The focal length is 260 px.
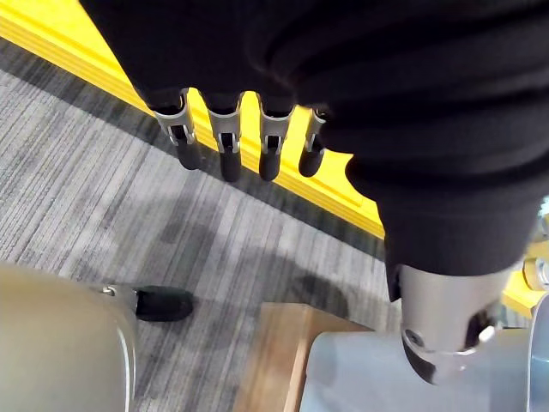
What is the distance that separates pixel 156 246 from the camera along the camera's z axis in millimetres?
528

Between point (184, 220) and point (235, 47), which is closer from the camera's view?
point (235, 47)

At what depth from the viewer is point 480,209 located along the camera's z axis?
0.05 metres

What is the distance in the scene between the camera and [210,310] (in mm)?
528

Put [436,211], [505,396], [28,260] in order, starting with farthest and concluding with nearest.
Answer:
[28,260] → [505,396] → [436,211]

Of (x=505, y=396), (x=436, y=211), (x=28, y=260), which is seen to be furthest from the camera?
(x=28, y=260)

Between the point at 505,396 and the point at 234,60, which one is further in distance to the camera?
the point at 505,396

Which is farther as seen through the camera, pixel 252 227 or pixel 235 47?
pixel 252 227

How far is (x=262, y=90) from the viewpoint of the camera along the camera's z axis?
0.274ft

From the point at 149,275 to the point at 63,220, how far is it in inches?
7.24

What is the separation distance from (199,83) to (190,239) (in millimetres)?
512

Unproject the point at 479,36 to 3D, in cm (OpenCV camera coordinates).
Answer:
(3.0, -2.7, 3.9)

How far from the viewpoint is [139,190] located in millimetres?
543

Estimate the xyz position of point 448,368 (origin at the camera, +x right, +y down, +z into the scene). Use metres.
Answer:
(0.051, 0.046, 0.079)

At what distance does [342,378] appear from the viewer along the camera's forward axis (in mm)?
395

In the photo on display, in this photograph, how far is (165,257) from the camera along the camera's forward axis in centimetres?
52.7

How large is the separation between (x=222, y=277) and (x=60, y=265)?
0.28 metres

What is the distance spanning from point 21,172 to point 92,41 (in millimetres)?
281

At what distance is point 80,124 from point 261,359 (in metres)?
0.60

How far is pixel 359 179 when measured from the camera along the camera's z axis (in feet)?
0.22

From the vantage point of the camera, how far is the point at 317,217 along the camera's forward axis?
697mm

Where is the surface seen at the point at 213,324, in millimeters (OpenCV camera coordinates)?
(-133, 219, 523)
